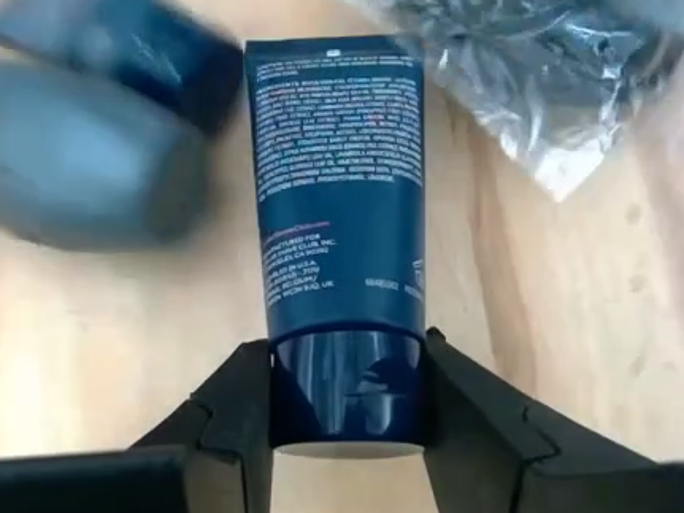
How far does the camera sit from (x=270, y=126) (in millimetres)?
94

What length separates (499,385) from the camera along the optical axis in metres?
0.083

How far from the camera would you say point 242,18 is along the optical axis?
0.538 ft

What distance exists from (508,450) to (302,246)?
46mm

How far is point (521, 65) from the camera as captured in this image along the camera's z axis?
5.49 inches

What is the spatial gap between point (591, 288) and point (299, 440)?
0.093 meters

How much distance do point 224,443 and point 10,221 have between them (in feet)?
0.355

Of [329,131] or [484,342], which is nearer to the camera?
[329,131]

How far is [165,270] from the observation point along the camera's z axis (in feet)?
0.479

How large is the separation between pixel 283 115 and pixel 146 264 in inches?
2.99

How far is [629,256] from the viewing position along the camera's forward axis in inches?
5.57

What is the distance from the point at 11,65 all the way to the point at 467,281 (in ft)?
0.421

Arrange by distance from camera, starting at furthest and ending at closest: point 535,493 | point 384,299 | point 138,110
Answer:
1. point 138,110
2. point 384,299
3. point 535,493

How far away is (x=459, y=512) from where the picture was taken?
79 mm

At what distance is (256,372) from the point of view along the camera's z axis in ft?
0.278

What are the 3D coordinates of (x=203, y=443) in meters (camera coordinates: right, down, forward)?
(-0.017, 0.023, 0.061)

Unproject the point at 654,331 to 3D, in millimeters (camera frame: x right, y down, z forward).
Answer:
(79, 19, 137)

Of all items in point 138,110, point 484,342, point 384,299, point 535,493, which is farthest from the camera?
point 484,342

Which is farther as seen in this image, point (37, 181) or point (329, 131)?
point (37, 181)

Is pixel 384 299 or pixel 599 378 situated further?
pixel 599 378

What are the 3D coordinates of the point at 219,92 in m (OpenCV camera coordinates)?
(-0.034, -0.045, 0.140)

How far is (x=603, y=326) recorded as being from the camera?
0.451 feet
